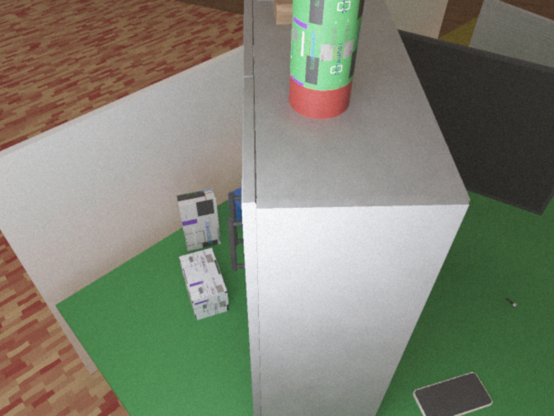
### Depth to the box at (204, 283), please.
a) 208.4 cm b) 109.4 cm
b

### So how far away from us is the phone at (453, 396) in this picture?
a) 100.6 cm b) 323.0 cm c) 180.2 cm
a

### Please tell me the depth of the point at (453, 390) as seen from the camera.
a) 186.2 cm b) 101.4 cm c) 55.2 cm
b

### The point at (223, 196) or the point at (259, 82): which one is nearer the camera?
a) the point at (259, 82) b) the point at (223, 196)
a

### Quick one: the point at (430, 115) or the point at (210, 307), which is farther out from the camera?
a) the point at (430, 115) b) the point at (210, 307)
b

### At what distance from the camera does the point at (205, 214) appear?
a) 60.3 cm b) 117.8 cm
b

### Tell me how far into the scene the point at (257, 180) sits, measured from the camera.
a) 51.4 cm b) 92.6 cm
a

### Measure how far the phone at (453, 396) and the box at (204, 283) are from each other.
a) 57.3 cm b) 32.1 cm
a

